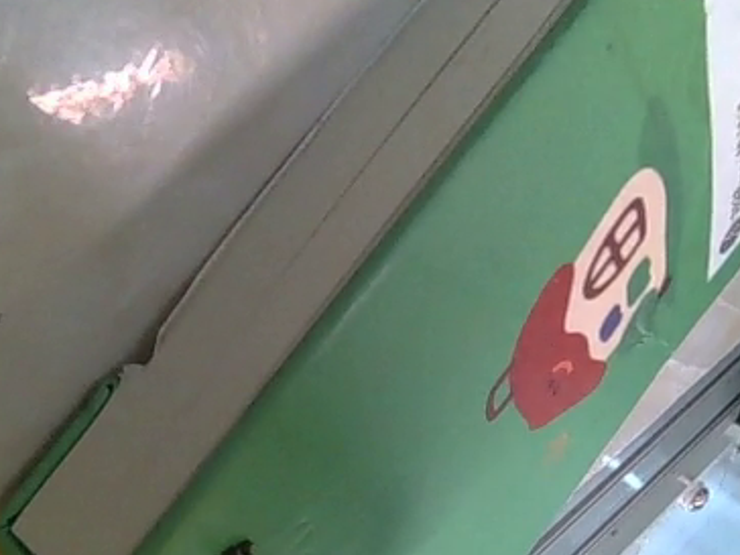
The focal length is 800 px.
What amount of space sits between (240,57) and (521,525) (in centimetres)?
9.3

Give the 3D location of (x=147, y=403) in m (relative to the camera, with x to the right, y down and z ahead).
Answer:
(-0.021, 0.012, 0.072)

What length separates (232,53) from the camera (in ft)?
0.228

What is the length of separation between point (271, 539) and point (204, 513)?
0.012 meters

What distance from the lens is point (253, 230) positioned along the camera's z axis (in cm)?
7.6

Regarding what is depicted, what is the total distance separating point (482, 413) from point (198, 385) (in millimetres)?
42

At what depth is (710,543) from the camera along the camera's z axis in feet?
1.329

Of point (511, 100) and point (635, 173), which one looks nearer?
point (511, 100)

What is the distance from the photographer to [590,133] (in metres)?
0.086

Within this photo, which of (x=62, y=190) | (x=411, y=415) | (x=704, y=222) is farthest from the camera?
(x=704, y=222)

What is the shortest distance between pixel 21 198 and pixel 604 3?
0.055 m

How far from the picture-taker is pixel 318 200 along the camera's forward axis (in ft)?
0.247

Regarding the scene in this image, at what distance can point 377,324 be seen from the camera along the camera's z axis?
0.243 feet

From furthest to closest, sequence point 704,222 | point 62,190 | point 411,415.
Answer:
point 704,222, point 411,415, point 62,190

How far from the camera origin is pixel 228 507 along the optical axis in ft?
0.232

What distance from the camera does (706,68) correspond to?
0.099m

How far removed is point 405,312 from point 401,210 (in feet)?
0.034

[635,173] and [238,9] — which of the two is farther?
[635,173]

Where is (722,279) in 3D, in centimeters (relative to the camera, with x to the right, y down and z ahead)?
(6.1, 0.1, 14.7)

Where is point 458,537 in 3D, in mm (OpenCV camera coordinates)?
(12, 37, 114)

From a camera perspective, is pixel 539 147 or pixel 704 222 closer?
pixel 539 147

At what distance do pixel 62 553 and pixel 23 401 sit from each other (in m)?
0.014

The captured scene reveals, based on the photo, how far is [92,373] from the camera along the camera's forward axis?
74mm
